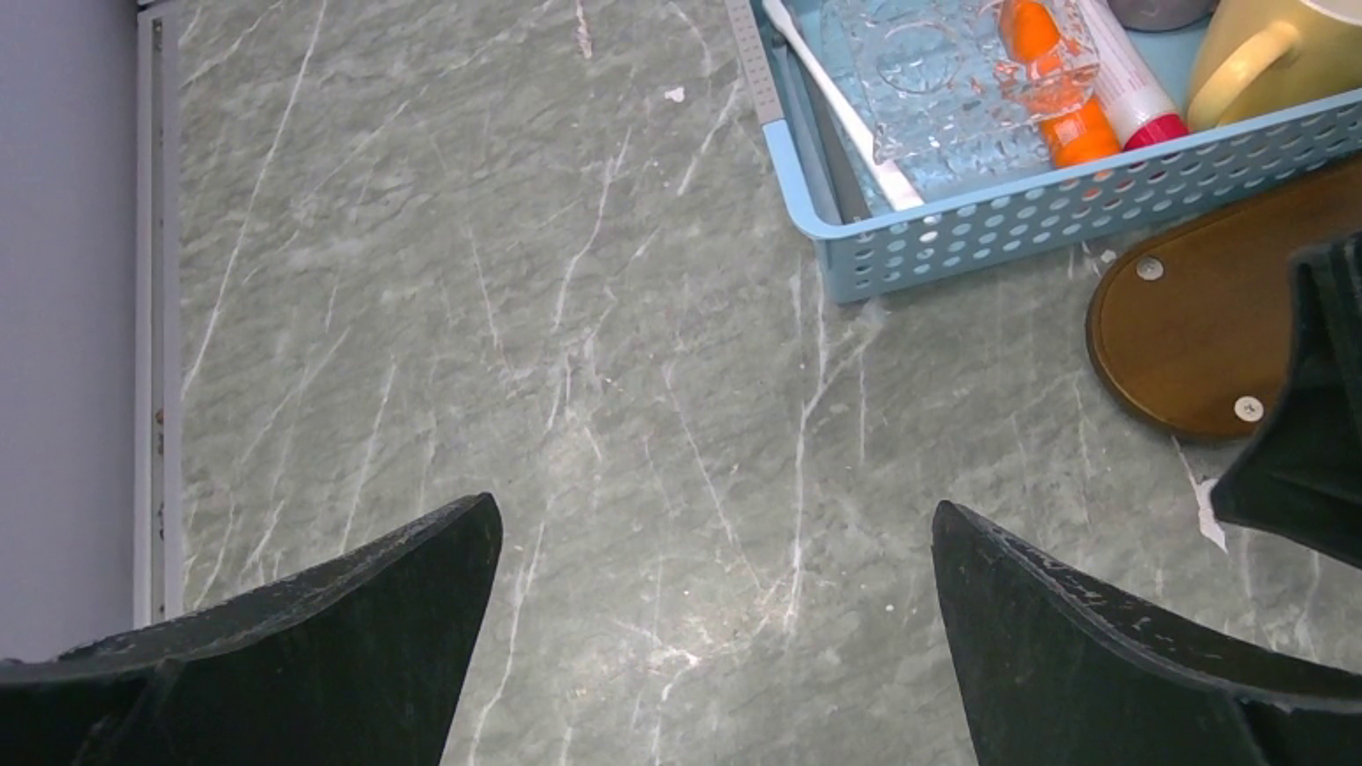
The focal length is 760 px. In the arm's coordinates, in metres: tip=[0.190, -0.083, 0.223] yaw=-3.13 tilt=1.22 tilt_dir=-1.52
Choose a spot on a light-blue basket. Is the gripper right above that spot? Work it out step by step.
Light-blue basket: pixel (898, 250)
Spot straight below the gripper: (781, 614)
Error right in the image: about 0.057 m
Error up in the image: about 0.153 m
Image right, in the arm's axes = (cos(yaw), sin(yaw)) = (cos(-3.13), sin(-3.13)) = (-1.000, -0.012)
Image up, in the arm's axes = (-sin(yaw), cos(yaw)) = (0.012, -1.000)
Move = error right * image right + error up * image up = 0.057 * (-1.000, -0.012) + 0.153 * (0.012, -1.000) = (-0.055, -0.154) m
Target = tip + move = (0.190, -0.083) + (-0.055, -0.154) = (0.135, -0.237) m
Distance to move = sqrt((-0.055)^2 + (-0.154)^2) = 0.164 m
Lined up (within 0.02 m)? 0.164 >= 0.02, so no
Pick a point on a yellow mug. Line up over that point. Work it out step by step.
Yellow mug: pixel (1292, 51)
Spot straight below the gripper: (781, 614)
Error right in the image: about 0.213 m
Error up in the image: about 0.210 m
Image right, in the arm's axes = (cos(yaw), sin(yaw)) = (cos(-3.13), sin(-3.13)) = (-1.000, -0.012)
Image up, in the arm's axes = (-sin(yaw), cos(yaw)) = (0.012, -1.000)
Move = error right * image right + error up * image up = 0.213 * (-1.000, -0.012) + 0.210 * (0.012, -1.000) = (-0.210, -0.213) m
Target = tip + move = (0.190, -0.083) + (-0.210, -0.213) = (-0.020, -0.296) m
Distance to move = sqrt((-0.210)^2 + (-0.213)^2) = 0.299 m
Lined up to begin with (within 0.02 m)? 0.299 >= 0.02, so no
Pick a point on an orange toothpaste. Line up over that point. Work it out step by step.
Orange toothpaste: pixel (1079, 132)
Spot straight below the gripper: (781, 614)
Error right in the image: about 0.153 m
Error up in the image: about 0.229 m
Image right, in the arm's axes = (cos(yaw), sin(yaw)) = (cos(-3.13), sin(-3.13)) = (-1.000, -0.012)
Image up, in the arm's axes = (-sin(yaw), cos(yaw)) = (0.012, -1.000)
Move = error right * image right + error up * image up = 0.153 * (-1.000, -0.012) + 0.229 * (0.012, -1.000) = (-0.150, -0.231) m
Target = tip + move = (0.190, -0.083) + (-0.150, -0.231) = (0.040, -0.314) m
Distance to move = sqrt((-0.150)^2 + (-0.231)^2) = 0.275 m
Lined up to begin with (within 0.02 m)? 0.275 >= 0.02, so no
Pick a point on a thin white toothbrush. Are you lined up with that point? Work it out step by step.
Thin white toothbrush: pixel (842, 110)
Spot straight below the gripper: (781, 614)
Error right in the image: about 0.037 m
Error up in the image: about 0.273 m
Image right, in the arm's axes = (cos(yaw), sin(yaw)) = (cos(-3.13), sin(-3.13)) = (-1.000, -0.012)
Image up, in the arm's axes = (-sin(yaw), cos(yaw)) = (0.012, -1.000)
Move = error right * image right + error up * image up = 0.037 * (-1.000, -0.012) + 0.273 * (0.012, -1.000) = (-0.034, -0.273) m
Target = tip + move = (0.190, -0.083) + (-0.034, -0.273) = (0.156, -0.356) m
Distance to move = sqrt((-0.034)^2 + (-0.273)^2) = 0.275 m
Lined up (within 0.02 m)? 0.275 >= 0.02, so no
